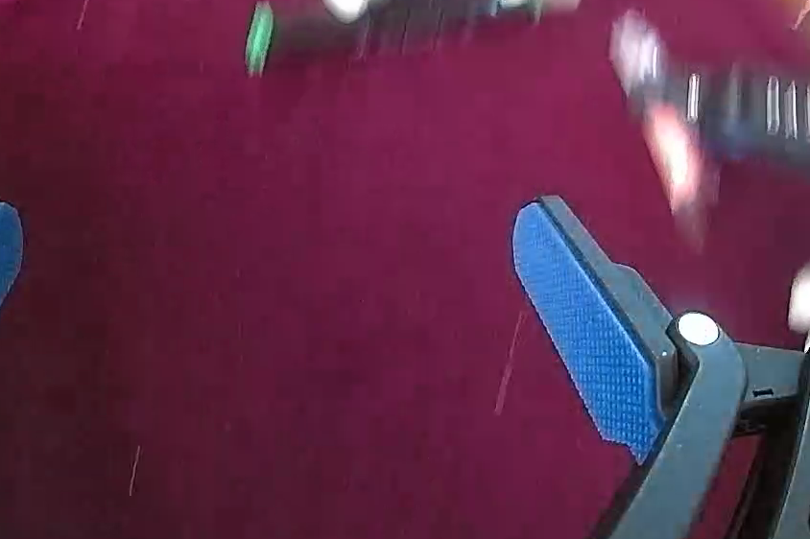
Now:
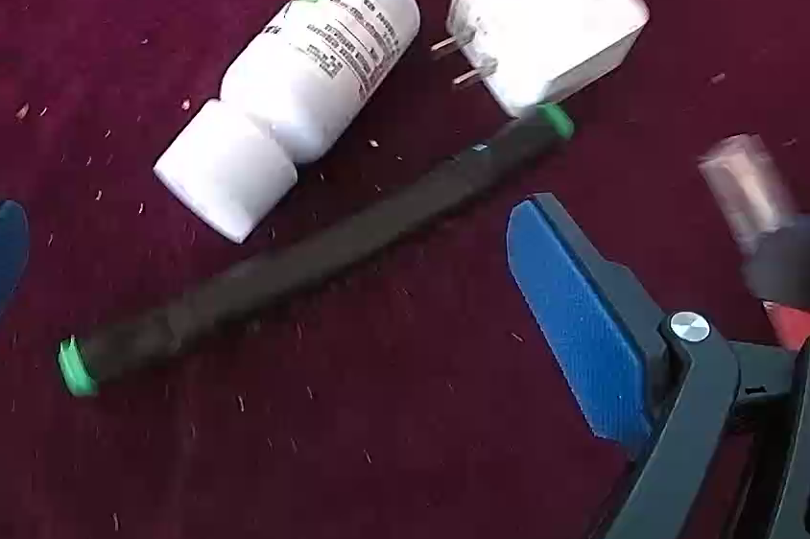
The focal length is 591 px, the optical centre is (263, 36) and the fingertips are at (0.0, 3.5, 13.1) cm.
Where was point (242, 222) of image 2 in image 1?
[364, 2]
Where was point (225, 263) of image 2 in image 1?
[349, 23]
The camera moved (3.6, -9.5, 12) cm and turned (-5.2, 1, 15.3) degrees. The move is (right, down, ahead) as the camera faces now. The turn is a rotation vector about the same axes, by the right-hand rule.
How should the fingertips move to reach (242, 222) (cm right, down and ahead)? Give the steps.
In image 1: (364, 2)
Lens distortion: small
Corrected for the turn = (364, 2) rotated by (5.2, -1, -15.3) degrees = (335, -76)
Disparity in y = -76 − 222 = -298 px
Pixels from centre = -76 − 36 = -112 px
Depth = (focal length × move down − pixels from centre × move ahead) / disparity = (591 × (-9.5) − (-112) × 12) / (-298) = (-5614.5 − (-1344)) / (-298) = -4270.5 / (-298) = 14.3 cm
Right of the camera ≈ -0.5 cm
Down from the camera ≈ 4.7 cm
From the fingertips = (right, down, depth) − fingertips = (-0.5, 4.7, 14.3) − (0.0, 3.5, 13.1) = (-0.5, 1.2, 1.2) cm
Between the fingers? maybe
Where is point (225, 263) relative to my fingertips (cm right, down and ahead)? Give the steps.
In image 1: (349, 23)
Lens distortion: small
Corrected for the turn = (349, 23) rotated by (5.2, -1, -15.3) degrees = (326, -51)
Disparity in y = -51 − 263 = -314 px
Pixels from centre = -51 − 36 = -87 px
Depth = (focal length × move down − pixels from centre × move ahead) / disparity = (591 × (-9.5) − (-87) × 12) / (-314) = (-5614.5 − (-1044)) / (-314) = -4570.5 / (-314) = 14.6 cm
Right of the camera ≈ -1.0 cm
Down from the camera ≈ 5.9 cm
From the fingertips = (right, down, depth) − fingertips = (-1.0, 5.9, 14.6) − (0.0, 3.5, 13.1) = (-1.0, 2.4, 1.5) cm
Between the fingers? no
